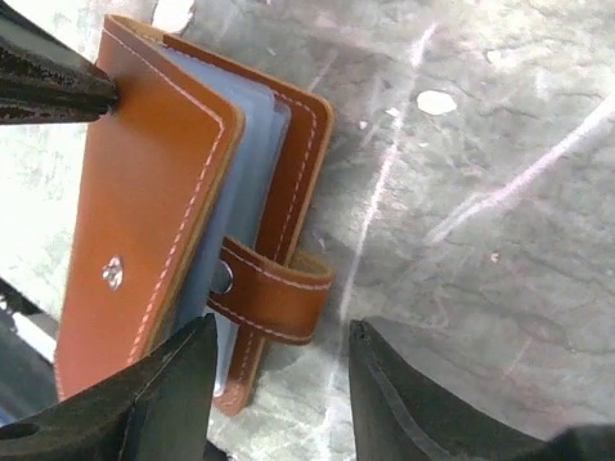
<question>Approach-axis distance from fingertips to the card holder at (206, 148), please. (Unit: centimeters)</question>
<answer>around 0.8 centimeters</answer>
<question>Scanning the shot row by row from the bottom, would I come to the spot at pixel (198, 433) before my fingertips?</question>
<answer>yes</answer>
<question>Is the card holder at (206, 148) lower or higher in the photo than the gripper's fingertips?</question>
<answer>higher</answer>
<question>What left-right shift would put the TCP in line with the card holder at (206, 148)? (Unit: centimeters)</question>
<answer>left 1.4 centimeters</answer>
